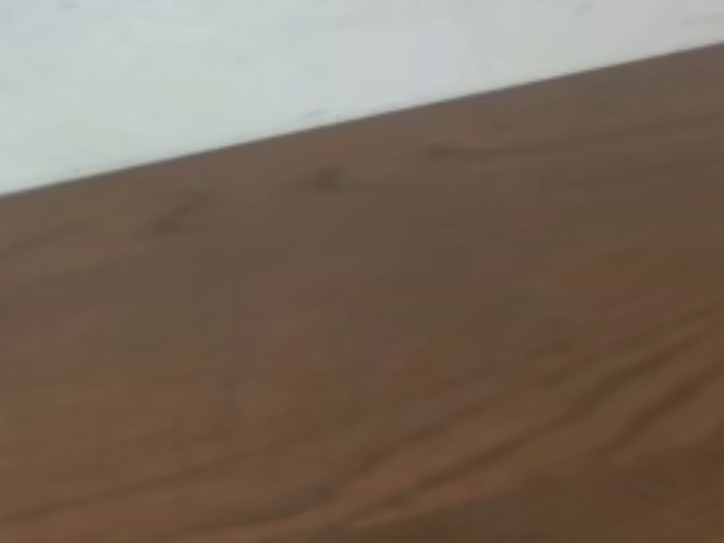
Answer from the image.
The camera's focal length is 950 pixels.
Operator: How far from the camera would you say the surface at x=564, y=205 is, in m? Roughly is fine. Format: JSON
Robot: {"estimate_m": 0.48}
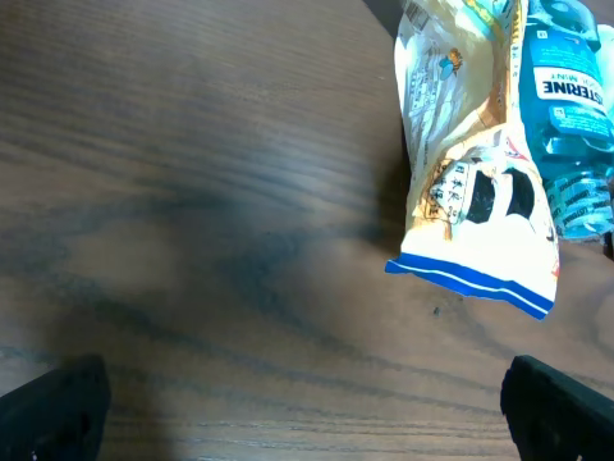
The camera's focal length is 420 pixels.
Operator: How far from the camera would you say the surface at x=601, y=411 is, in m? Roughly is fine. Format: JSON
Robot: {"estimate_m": 0.07}
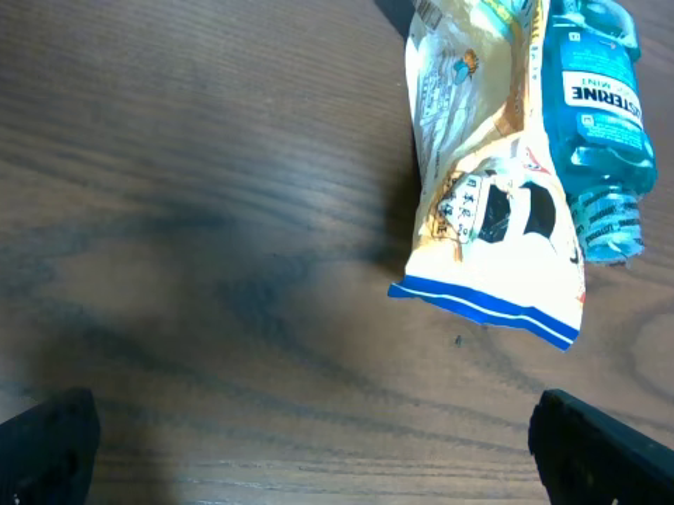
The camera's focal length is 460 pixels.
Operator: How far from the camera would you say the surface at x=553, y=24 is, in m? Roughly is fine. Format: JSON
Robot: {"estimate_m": 0.28}
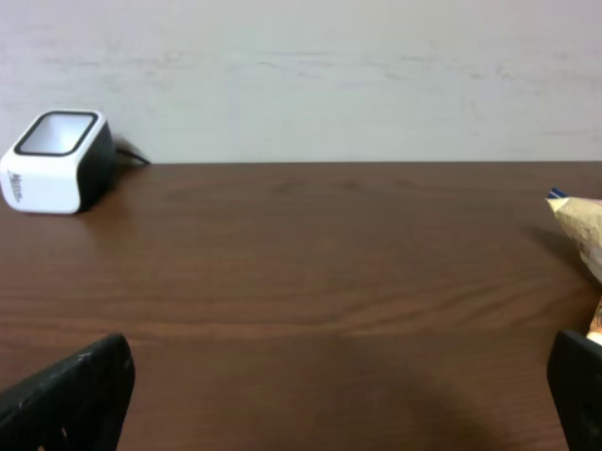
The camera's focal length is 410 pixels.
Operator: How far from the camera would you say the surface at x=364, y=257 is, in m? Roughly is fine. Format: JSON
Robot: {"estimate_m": 0.41}
